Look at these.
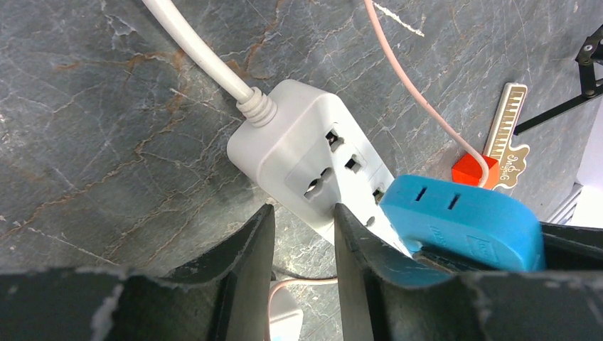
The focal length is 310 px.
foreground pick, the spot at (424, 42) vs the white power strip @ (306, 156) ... the white power strip @ (306, 156)
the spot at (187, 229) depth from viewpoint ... 14.4 centimetres
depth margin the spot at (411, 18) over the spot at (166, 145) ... 4.5 centimetres
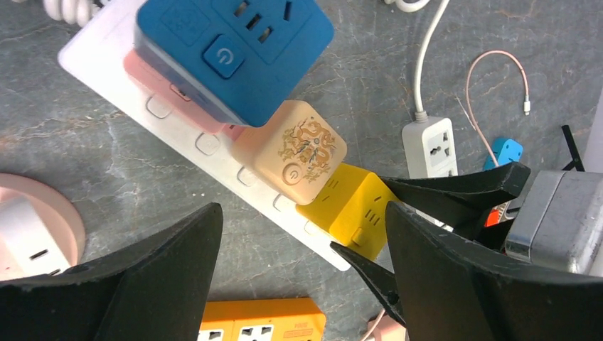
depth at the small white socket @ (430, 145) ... 34.3 centimetres
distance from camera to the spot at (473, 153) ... 43.0 centimetres
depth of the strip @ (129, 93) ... 20.3 centimetres
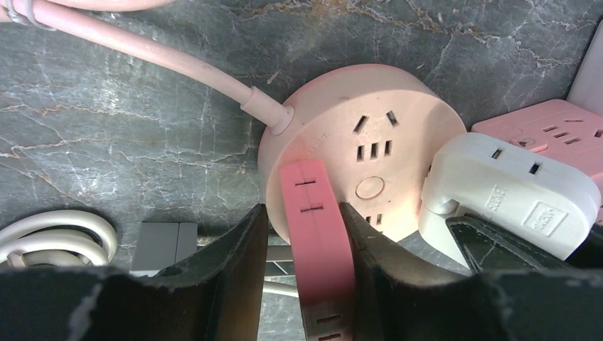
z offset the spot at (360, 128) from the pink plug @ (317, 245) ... 2.9 centimetres
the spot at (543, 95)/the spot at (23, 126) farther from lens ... the spot at (543, 95)
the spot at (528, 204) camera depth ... 10.8 centimetres
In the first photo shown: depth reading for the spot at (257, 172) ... 11.7 centimetres
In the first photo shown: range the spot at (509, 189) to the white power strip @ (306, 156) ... 31.7 centimetres
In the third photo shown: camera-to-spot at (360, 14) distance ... 12.6 centimetres
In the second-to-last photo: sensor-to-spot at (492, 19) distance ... 39.0 centimetres
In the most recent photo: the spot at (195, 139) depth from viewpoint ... 14.2 centimetres
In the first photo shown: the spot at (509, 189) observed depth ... 34.3 centimetres
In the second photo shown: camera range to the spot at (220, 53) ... 11.3 centimetres
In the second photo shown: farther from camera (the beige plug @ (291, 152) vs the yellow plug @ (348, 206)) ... the yellow plug
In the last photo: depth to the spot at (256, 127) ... 14.6 centimetres
